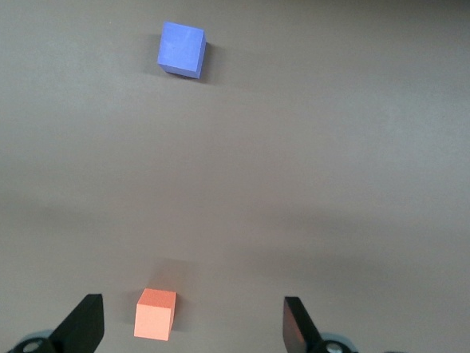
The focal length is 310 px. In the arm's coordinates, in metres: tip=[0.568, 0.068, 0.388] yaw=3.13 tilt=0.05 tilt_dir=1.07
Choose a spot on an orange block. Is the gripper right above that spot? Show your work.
Orange block: pixel (156, 303)
Spot straight below the gripper: (213, 189)
Offset right in the picture ≈ -0.100 m
Offset up in the picture ≈ -0.196 m
Picture right, in the arm's axes = (cos(yaw), sin(yaw)) = (cos(3.13), sin(3.13)) = (-1.000, 0.012)
Picture up, in the arm's axes = (-sin(yaw), cos(yaw)) = (-0.012, -1.000)
Move = offset right · picture right + offset up · picture up = -0.100 · (-1.000, 0.012) + (-0.196) · (-0.012, -1.000) = (0.102, 0.195) m
Goal = tip + move = (0.568, 0.068) + (0.102, 0.195) = (0.670, 0.263) m
Length of the move = √(0.102² + 0.195²) = 0.220 m
Lined up (within 0.02 m)? 0.220 ≥ 0.02, so no
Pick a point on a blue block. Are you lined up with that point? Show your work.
Blue block: pixel (183, 42)
Spot straight below the gripper: (213, 189)
Offset right in the picture ≈ -0.040 m
Offset up in the picture ≈ 0.227 m
Picture right, in the arm's axes = (cos(yaw), sin(yaw)) = (cos(3.13), sin(3.13)) = (-1.000, 0.012)
Picture up, in the arm's axes = (-sin(yaw), cos(yaw)) = (-0.012, -1.000)
Move = offset right · picture right + offset up · picture up = -0.040 · (-1.000, 0.012) + 0.227 · (-0.012, -1.000) = (0.037, -0.227) m
Goal = tip + move = (0.568, 0.068) + (0.037, -0.227) = (0.605, -0.159) m
Length of the move = √(0.037² + (-0.227)²) = 0.230 m
Lined up (within 0.02 m)? 0.230 ≥ 0.02, so no
